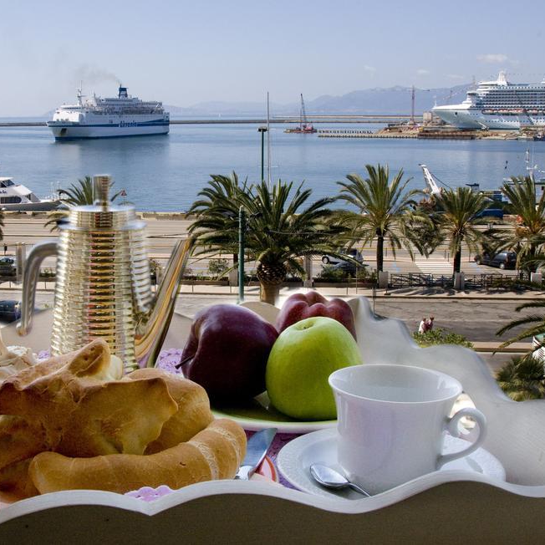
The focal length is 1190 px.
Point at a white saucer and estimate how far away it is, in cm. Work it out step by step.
Location: (328, 456)
Edges: (277, 461), (499, 461)
Span in pixels = 499 - 277 = 222 px
Actual span ~ 15.2 cm
Distance = focal length * actual span / span in pixels = 1190 * 15.2 / 222 = 81.5 cm
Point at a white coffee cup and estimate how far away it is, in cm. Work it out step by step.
Location: (396, 422)
Edges: (338, 429), (483, 415)
Span in pixels = sqrt((483 - 338)**2 + (429 - 415)**2) = 146 px
Actual span ~ 9.7 cm
Distance = focal length * actual span / span in pixels = 1190 * 9.7 / 146 = 79.1 cm
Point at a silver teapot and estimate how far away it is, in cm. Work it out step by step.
Location: (105, 282)
Edges: (79, 206), (134, 367)
Span in pixels = sqrt((134 - 79)**2 + (367 - 206)**2) = 170 px
Actual span ~ 13.1 cm
Distance = focal length * actual span / span in pixels = 1190 * 13.1 / 170 = 91.7 cm
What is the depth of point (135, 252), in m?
0.927
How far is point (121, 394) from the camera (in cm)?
73.4
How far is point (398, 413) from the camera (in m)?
0.779
